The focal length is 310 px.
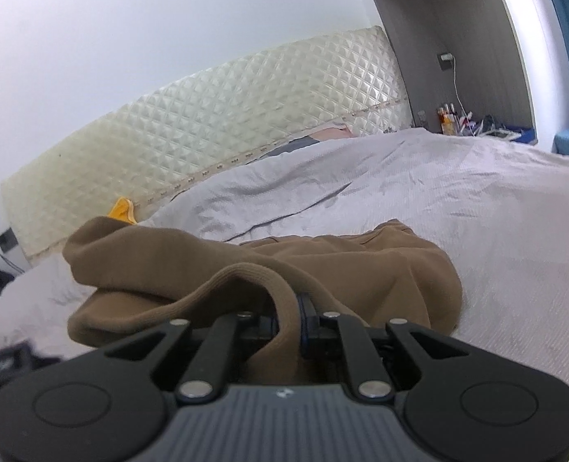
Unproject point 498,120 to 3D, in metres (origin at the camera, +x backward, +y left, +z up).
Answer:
(-1.131, -1.028, 0.534)

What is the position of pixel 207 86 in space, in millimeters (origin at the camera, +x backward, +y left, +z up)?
(-1039, 294, 546)

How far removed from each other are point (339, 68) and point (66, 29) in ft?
4.006

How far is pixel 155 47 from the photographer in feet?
3.277

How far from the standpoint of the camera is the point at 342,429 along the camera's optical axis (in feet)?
0.151

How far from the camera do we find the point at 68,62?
0.900 meters

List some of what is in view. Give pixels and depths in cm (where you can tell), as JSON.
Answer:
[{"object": "grey bedsheet", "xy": [487, 221]}, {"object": "quilted cream headboard", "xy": [220, 139], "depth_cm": 109.3}]

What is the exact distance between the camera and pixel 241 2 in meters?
1.025

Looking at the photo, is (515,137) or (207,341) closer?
(207,341)

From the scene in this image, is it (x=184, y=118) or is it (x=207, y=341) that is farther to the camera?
(x=184, y=118)

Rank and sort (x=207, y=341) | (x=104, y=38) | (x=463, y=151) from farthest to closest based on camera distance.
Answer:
(x=104, y=38) > (x=463, y=151) > (x=207, y=341)

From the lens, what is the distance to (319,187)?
2.768ft

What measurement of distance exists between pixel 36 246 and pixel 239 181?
0.987m

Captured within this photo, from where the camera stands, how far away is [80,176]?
0.986 metres

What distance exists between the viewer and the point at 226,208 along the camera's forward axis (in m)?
0.817

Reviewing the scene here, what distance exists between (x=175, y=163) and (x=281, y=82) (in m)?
0.517

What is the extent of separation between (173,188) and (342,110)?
74.1 cm

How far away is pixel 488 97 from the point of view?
3.685 ft
